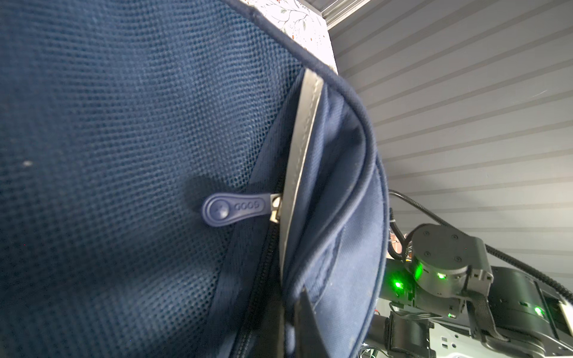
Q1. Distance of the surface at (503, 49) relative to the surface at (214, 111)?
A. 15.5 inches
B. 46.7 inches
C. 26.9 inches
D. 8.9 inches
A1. C

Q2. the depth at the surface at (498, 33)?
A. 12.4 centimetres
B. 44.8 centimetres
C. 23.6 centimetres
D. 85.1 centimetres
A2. B

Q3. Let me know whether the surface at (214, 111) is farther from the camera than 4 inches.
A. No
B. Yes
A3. A

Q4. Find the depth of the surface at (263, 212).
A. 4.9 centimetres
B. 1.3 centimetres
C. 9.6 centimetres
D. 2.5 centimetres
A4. C

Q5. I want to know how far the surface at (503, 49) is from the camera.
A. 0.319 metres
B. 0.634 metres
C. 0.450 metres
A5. C

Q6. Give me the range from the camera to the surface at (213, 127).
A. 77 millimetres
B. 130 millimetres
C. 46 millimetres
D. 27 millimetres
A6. A

